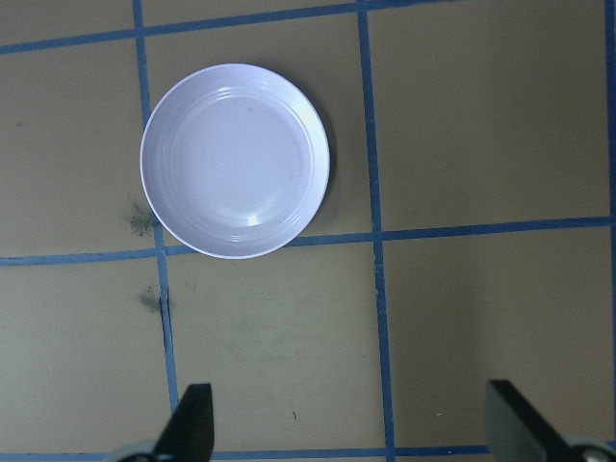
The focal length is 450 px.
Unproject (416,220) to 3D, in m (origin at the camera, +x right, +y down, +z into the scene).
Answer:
(0.108, -0.008, 0.469)

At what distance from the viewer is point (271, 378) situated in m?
0.496

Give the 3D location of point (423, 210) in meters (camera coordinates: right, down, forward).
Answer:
(0.116, -0.019, 0.468)

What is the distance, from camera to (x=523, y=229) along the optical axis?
46.0 cm

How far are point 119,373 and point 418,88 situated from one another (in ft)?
1.505

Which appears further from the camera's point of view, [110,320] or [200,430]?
[110,320]

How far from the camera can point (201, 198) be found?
1.592ft

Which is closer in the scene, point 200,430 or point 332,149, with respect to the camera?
point 200,430

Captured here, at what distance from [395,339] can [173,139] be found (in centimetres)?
32.1

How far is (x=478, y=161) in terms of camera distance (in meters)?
0.459

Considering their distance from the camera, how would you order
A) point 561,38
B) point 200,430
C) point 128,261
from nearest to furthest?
point 200,430 → point 561,38 → point 128,261

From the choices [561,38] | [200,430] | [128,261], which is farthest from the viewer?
[128,261]

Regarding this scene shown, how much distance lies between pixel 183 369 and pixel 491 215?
37.7 cm

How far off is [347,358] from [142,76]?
1.250ft

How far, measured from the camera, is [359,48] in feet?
1.517

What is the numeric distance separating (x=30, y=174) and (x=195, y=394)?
0.482 metres

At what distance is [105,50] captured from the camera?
1.599ft

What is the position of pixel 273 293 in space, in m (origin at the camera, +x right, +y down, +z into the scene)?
(-0.043, 0.071, 0.489)

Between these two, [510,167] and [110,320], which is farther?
[110,320]

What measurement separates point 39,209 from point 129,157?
124 mm

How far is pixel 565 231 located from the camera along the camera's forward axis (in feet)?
1.497

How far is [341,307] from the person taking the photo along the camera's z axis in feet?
1.585

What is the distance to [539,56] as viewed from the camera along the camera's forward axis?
44.7 centimetres
